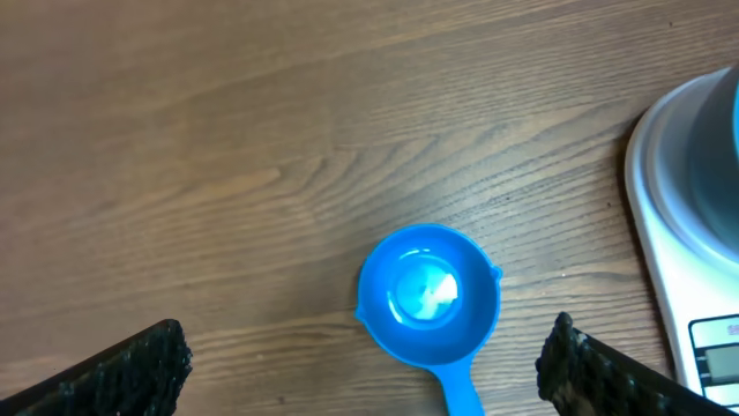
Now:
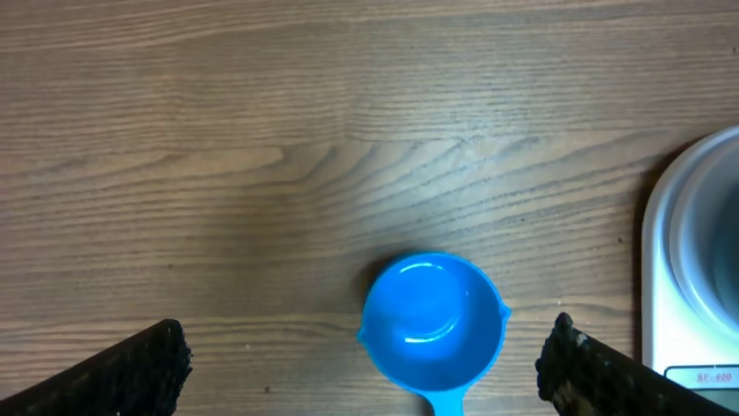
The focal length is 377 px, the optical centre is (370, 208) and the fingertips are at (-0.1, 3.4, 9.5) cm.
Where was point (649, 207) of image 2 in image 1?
[626, 168]
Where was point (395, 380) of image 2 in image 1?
[398, 355]
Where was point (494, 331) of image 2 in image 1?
[489, 295]
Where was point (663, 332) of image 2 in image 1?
[675, 286]
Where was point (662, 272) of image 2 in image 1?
[655, 224]
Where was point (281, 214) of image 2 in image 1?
[282, 224]
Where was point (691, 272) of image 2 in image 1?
[682, 218]
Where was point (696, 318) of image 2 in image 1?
[705, 264]
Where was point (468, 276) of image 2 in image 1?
[456, 245]
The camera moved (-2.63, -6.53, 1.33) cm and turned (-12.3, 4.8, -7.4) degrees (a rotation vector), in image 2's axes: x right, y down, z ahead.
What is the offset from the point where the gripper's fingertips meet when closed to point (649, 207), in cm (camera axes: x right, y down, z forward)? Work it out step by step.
Same point in image 1: (626, 168)
Lens distortion: small
With the camera's turn undone = (626, 168) rotated by (12.3, -4.8, 7.4) degrees = (598, 119)
Parallax in y = 119 - 207 = -88 px
Pixels from centre = 119 - 208 = -89 px
Depth = (focal length · move down - pixels from centre · move ahead) / parallax = (377 · (-6.53) - (-89) · 1.33) / (-88) = (-2461.81 - (-118.37)) / (-88) = -2343.44 / (-88) = 26.6 cm
Right of the camera ≈ 19.9 cm
Down from the camera ≈ -0.1 cm
From the fingertips = (right, down, depth) - fingertips = (19.9, -0.1, 26.6) - (-0.1, 3.4, 9.5) = (20.0, -3.5, 17.1) cm
Would the fingertips close on that exact spot? no
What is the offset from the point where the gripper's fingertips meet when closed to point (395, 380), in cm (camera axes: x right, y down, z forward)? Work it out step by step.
Same point in image 1: (398, 355)
Lens distortion: small
With the camera's turn undone = (398, 355) rotated by (12.3, -4.8, 7.4) degrees = (353, 268)
Parallax in y = 268 - 380 = -112 px
Pixels from centre = 268 - 208 = 60 px
Depth = (focal length · move down - pixels from centre · move ahead) / parallax = (377 · (-6.53) - 60 · 1.33) / (-112) = (-2461.81 - 79.8) / (-112) = -2541.61 / (-112) = 22.7 cm
Right of the camera = (x - centre x) · depth / focal length = (395 - 370) · 22.7 / 377 = 1.5 cm
Down from the camera = (y - centre y) · depth / focal length = (380 - 208) · 22.7 / 377 = 10.4 cm
From the fingertips = (right, down, depth) - fingertips = (1.5, 10.4, 22.7) - (-0.1, 3.4, 9.5) = (1.6, 7.0, 13.2) cm
Would the fingertips close on that exact spot? no
